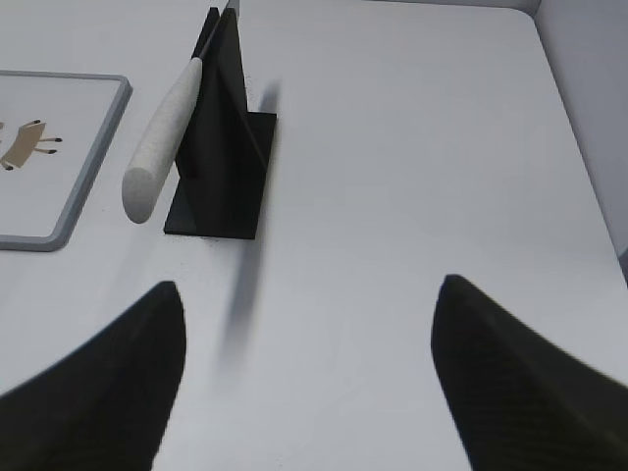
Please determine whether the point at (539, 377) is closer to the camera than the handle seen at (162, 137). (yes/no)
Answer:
yes
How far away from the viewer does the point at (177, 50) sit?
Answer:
about 57.7 centimetres
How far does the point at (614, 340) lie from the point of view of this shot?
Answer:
about 37.5 centimetres
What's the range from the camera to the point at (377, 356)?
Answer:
about 36.3 centimetres
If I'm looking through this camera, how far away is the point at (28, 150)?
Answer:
about 47.2 centimetres
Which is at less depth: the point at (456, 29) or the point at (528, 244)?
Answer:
the point at (528, 244)
